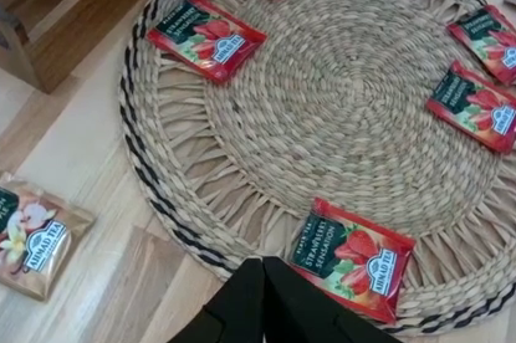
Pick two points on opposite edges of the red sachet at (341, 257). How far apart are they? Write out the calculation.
True size ≈ 7.2 cm
Edge pixels: (297, 238), (399, 282)
Size in pixels = sqrt((399 - 297)^2 + (282 - 238)^2) = 111 px
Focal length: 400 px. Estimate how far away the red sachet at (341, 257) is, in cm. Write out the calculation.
Depth = focal length * true size / size in pixels = 400 * 7.2 / 111 = 25.9 cm
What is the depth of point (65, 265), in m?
0.261
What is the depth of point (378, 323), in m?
0.260
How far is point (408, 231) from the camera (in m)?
0.289
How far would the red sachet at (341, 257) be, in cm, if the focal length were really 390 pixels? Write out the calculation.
Depth = focal length * true size / size in pixels = 390 * 7.2 / 111 = 25.3 cm
